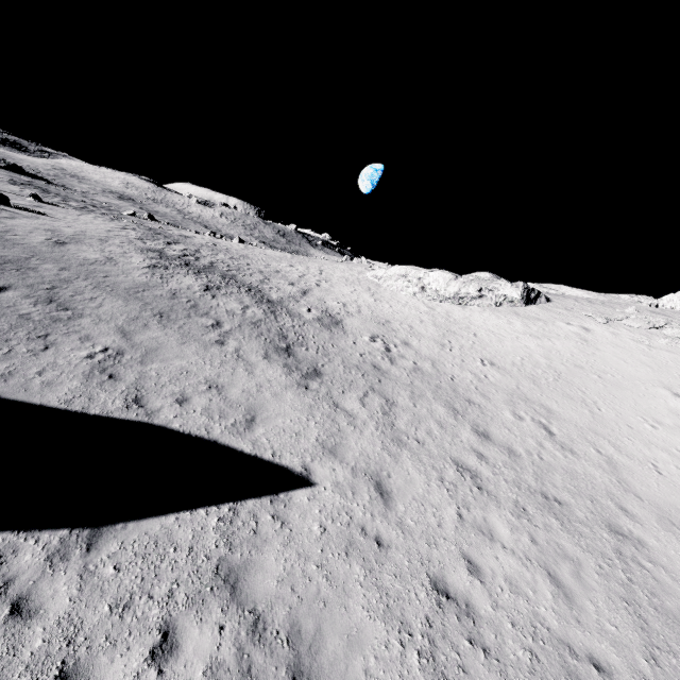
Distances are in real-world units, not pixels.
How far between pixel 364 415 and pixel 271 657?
23.1ft

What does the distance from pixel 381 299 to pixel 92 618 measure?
965 inches

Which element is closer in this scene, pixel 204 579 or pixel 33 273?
pixel 204 579

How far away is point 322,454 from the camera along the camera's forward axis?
917 centimetres

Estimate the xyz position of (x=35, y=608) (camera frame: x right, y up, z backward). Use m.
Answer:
(-4.19, -3.70, -4.68)

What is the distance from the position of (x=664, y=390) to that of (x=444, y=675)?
18173mm

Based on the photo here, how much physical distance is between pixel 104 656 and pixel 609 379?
2103cm

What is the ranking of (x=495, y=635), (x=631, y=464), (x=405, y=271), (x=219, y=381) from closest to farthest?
(x=495, y=635), (x=219, y=381), (x=631, y=464), (x=405, y=271)

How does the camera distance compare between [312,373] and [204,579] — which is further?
[312,373]

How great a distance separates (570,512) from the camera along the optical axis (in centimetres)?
935

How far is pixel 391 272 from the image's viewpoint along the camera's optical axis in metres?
32.1

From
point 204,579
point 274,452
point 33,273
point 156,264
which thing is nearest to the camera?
point 204,579

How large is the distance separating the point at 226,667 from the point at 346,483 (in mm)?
4250

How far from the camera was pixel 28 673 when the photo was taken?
4113 mm

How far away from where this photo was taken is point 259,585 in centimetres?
574

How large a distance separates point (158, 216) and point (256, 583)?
288 ft

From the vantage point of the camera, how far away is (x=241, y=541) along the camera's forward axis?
20.9ft

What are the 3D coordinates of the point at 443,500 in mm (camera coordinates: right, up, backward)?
(2671, -4150, -8766)

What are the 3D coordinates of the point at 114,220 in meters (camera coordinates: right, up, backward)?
(-23.08, 12.22, -34.75)

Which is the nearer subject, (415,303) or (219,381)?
(219,381)

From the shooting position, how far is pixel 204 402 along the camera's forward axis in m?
9.75

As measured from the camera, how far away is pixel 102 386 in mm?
9062

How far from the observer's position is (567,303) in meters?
28.7
